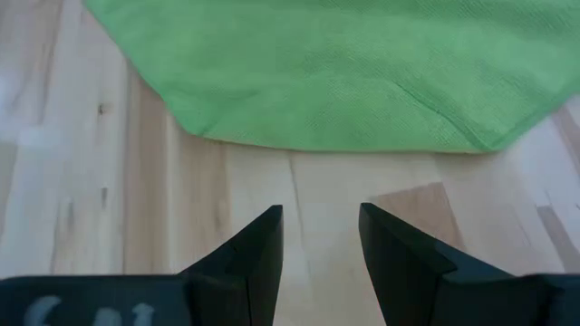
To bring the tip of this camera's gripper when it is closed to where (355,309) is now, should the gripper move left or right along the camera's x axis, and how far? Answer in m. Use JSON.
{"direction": "right", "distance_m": 0.025}

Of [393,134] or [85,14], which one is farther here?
[85,14]

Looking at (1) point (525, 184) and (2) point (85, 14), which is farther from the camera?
(2) point (85, 14)

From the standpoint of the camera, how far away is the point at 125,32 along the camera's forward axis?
262mm

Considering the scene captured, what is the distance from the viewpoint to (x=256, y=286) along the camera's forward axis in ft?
0.209

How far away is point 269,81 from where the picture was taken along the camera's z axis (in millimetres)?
216

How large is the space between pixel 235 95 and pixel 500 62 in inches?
7.28

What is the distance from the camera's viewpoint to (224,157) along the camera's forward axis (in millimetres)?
205

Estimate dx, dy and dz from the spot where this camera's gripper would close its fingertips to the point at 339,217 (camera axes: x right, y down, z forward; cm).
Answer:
(1.8, 1.2, 7.0)

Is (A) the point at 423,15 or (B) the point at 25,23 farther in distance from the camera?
(B) the point at 25,23

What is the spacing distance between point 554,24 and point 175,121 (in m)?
0.275

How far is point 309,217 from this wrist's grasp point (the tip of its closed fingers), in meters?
0.074

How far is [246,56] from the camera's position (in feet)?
0.752

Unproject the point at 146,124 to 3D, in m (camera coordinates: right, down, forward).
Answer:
(-0.113, -0.032, 0.225)

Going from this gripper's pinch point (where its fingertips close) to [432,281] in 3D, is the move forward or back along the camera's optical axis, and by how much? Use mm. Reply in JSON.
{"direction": "back", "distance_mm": 50}

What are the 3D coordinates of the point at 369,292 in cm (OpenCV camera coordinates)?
(4.3, 7.1, 16.4)

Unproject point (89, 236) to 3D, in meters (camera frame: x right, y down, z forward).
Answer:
(-0.141, 0.049, 0.202)

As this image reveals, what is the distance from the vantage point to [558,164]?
0.170 m

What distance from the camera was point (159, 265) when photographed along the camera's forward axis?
0.187 m

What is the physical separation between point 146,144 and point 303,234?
0.446 ft

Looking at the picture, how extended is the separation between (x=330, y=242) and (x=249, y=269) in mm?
122

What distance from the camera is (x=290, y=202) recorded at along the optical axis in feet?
0.615

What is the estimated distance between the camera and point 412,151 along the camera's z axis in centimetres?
18.6

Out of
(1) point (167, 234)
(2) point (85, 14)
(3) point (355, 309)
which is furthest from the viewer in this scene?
(2) point (85, 14)

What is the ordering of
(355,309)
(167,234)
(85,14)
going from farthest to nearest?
(85,14)
(167,234)
(355,309)

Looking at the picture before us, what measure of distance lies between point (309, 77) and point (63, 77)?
0.219 m

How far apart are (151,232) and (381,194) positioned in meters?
0.152
